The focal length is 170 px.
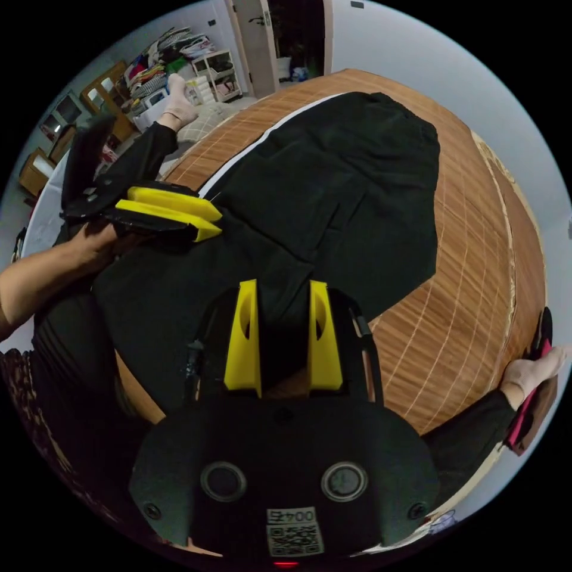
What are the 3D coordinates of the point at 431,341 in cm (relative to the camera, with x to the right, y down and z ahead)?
(19.4, 6.9, 17.2)

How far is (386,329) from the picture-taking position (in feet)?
0.596

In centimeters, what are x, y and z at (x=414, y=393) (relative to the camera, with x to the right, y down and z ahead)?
(17.2, 14.1, 16.4)

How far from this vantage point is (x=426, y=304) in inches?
7.12

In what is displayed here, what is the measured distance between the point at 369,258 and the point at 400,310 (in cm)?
7.8

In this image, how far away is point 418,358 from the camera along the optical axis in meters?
0.171

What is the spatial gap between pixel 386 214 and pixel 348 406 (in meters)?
0.216

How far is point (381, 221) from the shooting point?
180 mm

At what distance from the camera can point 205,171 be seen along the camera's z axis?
0.231 metres

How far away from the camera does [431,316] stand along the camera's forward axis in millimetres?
178

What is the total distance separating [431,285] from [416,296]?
0.033 metres

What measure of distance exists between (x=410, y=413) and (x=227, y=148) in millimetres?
536

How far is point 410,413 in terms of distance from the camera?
15.9 cm

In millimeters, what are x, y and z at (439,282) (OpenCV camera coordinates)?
(219, -12, 184)

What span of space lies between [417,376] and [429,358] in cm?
3.0

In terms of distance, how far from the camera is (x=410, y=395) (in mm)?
164

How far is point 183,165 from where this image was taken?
24.1cm
